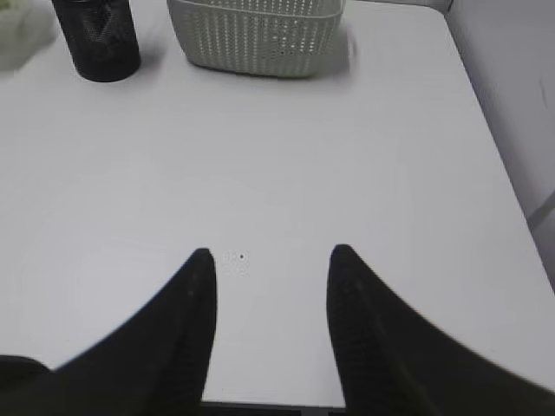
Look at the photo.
Query: Tell me the sideways offset of the woven basket @ (276, 38) relative to the end effector. (Unit: millimetres) Digits only. Count right as positive.
Result: +9
Query: How far ahead of the fingertips, along the gripper's axis, is the woven basket @ (276, 38)? (Unit: millimetres) Digits only.
Result: 387
Query: Robot, how far up or down in your own frame do you need to shift to line up with the woven basket @ (276, 38)? (Unit: millimetres) Digits only. Use signs: + is down.
Result: -34
